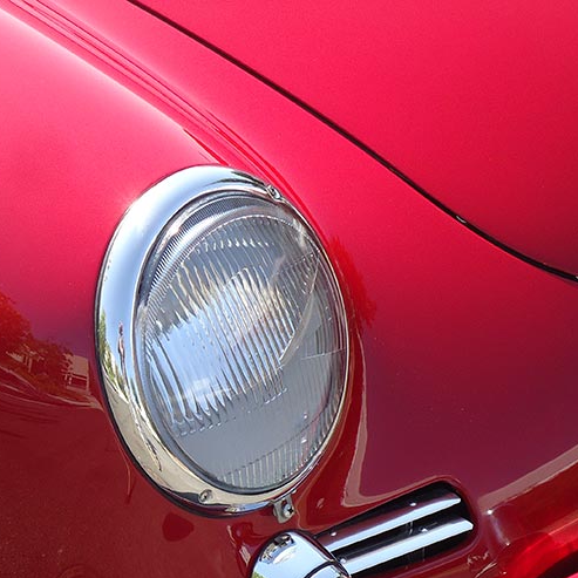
[request] Work out how far the chrome grille slat seen at (401, 532) is from the chrome headlight ring seen at (231, 334). (Unit: mm) Use a full sentence.
[reply] Measured in 3D, the distance from the chrome grille slat seen at (401, 532) to the chrome headlight ring seen at (231, 334) is 173 millimeters.
[request] In this picture, how far from the camera is the chrome grille slat seen at (401, 532) in mm? Use a full sentence.
[reply] The photo places the chrome grille slat seen at (401, 532) at a depth of 1225 millimeters.
[request] how far away is pixel (142, 362) from the camera in this shot
(Unit: mm) Use a full sentence.
[reply] As far as I can tell, pixel (142, 362) is 1140 millimeters from the camera.
[request] Distance of the chrome headlight ring from the lens in mm? Use a full sentence.
[reply] The chrome headlight ring has a depth from the camera of 1160 millimeters.
